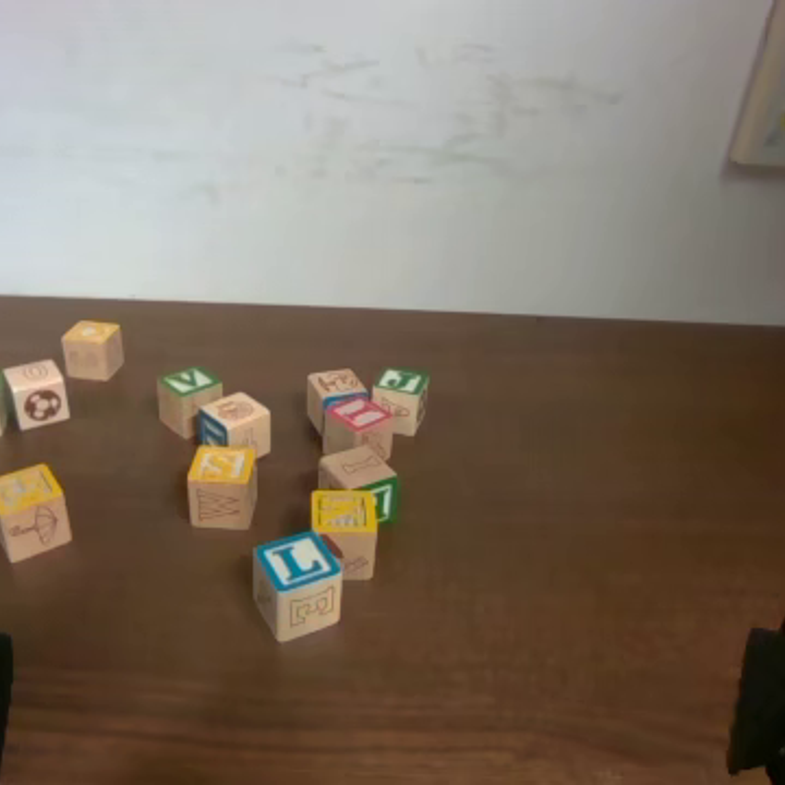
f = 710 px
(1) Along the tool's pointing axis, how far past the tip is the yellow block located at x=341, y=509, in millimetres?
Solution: 212
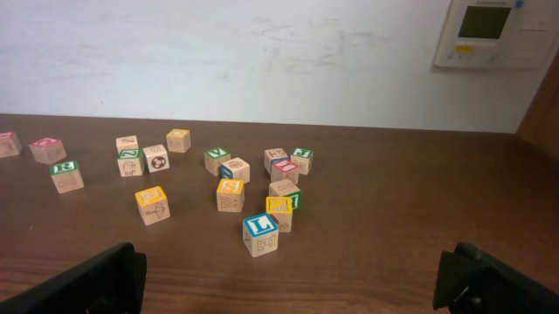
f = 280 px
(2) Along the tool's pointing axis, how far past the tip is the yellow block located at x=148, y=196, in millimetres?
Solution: 215
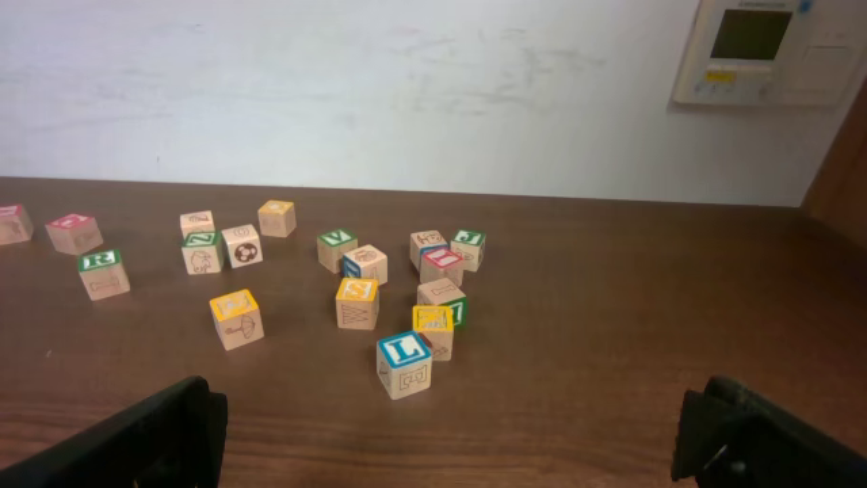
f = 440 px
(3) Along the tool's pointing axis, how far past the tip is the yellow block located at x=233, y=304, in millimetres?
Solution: 217
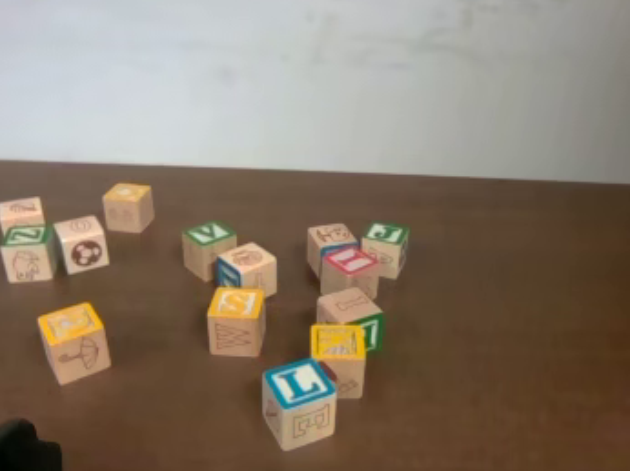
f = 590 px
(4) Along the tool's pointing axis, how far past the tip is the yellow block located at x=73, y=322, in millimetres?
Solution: 217
